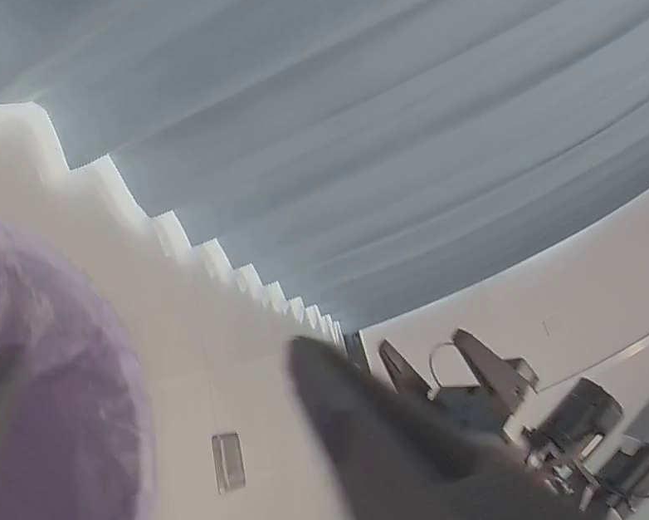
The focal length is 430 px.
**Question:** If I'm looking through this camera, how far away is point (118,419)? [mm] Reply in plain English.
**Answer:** Estimated at 340 mm.

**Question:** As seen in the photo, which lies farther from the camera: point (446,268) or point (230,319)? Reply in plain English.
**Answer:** Probably point (446,268).

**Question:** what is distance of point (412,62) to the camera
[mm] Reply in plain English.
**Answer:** It's roughly 705 mm from the lens.

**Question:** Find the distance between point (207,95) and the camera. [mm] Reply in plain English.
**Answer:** About 606 mm.

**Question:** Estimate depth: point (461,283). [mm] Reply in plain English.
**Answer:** Looks like 1998 mm.

